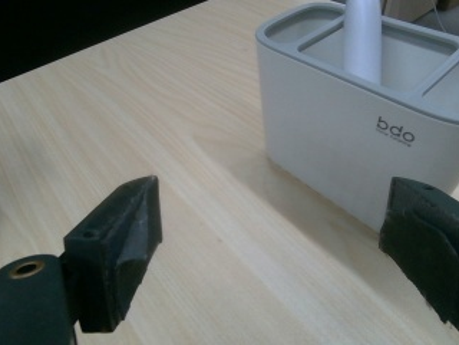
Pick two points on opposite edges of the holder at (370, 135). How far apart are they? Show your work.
Physical size ≈ 12.7 cm
Edges: (309, 186), (416, 26)
Size in pixels = √((416 − 309)² + (186 − 26)²) = 192 px
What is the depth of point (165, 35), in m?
0.456
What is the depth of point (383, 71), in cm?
21.3
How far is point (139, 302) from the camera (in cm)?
20.7
